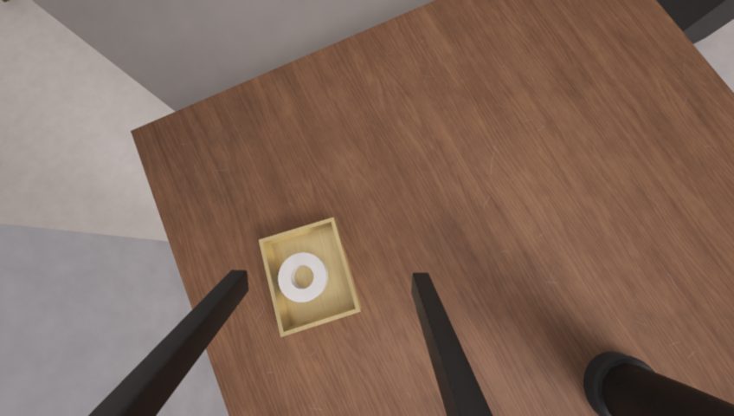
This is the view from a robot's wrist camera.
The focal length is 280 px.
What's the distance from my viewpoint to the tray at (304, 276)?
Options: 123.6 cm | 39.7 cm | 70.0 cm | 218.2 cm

39.7 cm

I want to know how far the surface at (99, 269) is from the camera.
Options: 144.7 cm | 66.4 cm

66.4 cm

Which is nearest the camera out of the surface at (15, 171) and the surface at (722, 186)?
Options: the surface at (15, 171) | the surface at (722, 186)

the surface at (722, 186)

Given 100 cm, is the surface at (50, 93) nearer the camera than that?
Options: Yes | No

No

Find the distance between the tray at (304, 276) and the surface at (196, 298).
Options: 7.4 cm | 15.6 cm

15.6 cm

